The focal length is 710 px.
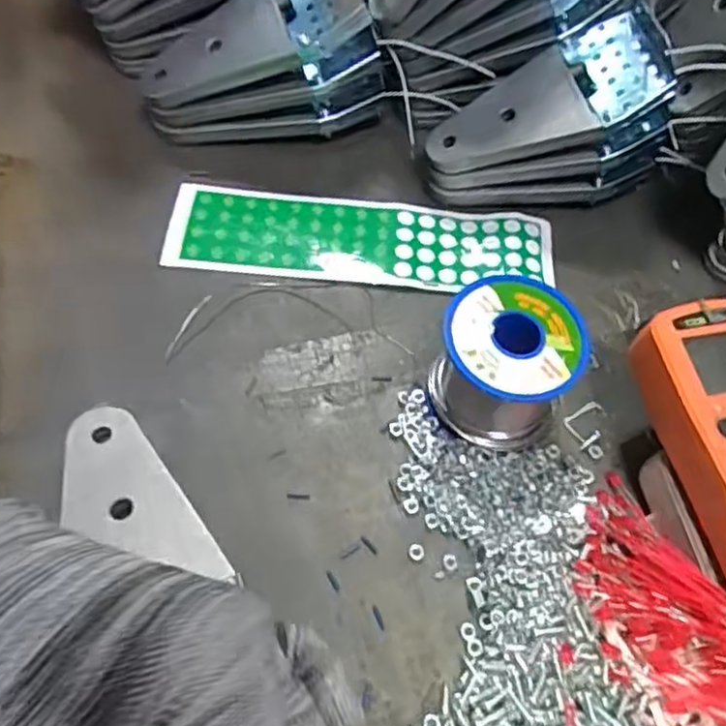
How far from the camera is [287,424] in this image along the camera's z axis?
0.35 metres

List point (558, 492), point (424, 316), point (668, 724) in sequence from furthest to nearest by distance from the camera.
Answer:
1. point (424, 316)
2. point (558, 492)
3. point (668, 724)

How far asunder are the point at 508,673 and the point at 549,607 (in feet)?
0.11

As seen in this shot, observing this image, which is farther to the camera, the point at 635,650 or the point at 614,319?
the point at 614,319

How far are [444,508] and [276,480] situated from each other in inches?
3.17

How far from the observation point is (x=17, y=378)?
36.6 cm

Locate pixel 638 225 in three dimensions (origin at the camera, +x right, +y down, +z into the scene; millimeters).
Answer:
(178, -89, 445)

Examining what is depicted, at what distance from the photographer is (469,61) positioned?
0.44m

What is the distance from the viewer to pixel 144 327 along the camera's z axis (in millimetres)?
382

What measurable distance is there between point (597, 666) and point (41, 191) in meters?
0.39

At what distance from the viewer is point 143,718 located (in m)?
0.16

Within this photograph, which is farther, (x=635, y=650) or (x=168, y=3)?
(x=168, y=3)

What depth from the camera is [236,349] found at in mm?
378

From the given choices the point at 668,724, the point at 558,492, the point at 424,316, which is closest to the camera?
the point at 668,724

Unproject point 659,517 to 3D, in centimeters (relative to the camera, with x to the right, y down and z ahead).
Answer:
(14.0, 7.3, 32.3)

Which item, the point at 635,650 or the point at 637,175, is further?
the point at 637,175

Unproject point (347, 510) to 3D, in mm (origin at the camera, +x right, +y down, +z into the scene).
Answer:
(-7, 69, 333)

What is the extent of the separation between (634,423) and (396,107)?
25.1cm

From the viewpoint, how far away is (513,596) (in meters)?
0.31

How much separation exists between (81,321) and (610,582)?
11.50 inches

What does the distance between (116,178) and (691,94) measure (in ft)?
1.14

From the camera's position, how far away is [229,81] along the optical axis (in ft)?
1.36

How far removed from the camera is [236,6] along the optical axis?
42.8cm
